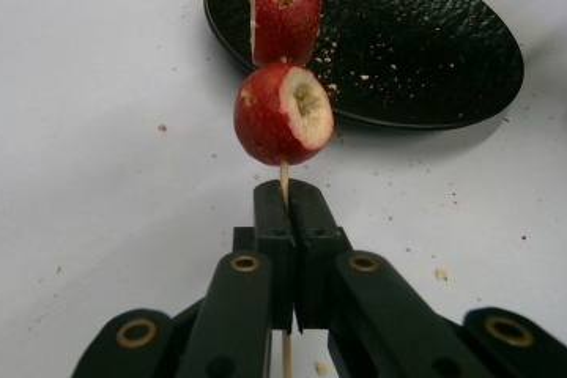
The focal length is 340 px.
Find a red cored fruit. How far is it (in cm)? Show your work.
Location: (284, 120)
Edges: (259, 69), (304, 159)
Span in the image = sqrt((304 - 259)**2 + (159 - 69)**2) = 101 px
True span ~ 2.6 cm
Depth = focal length * true span / span in the image = 340 * 2.6 / 101 = 8.8 cm
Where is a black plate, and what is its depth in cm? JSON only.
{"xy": [416, 66], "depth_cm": 21.9}
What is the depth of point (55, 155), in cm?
16.3
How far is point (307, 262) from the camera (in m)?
0.076
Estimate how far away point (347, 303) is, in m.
0.065
